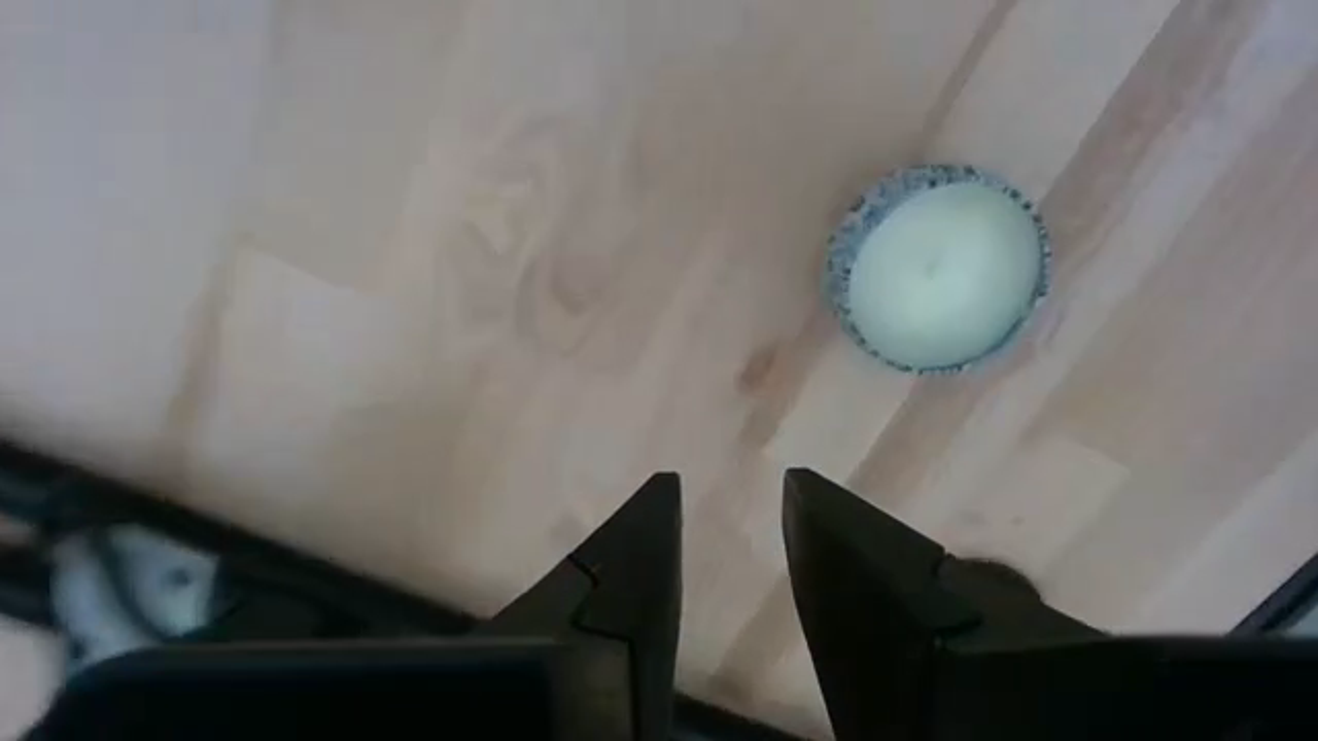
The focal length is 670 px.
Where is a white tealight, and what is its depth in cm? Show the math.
Position in the image: (950, 256)
Edge pixels: (874, 349), (1020, 203)
Size in pixels = √((1020 - 874)² + (349 - 203)²) = 206 px
True size ≈ 5.9 cm
Distance = focal length × true size / size in pixels = 670 × 5.9 / 206 = 19.2 cm
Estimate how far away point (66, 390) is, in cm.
24.5
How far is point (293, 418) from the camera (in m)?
0.25
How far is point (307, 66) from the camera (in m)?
0.20
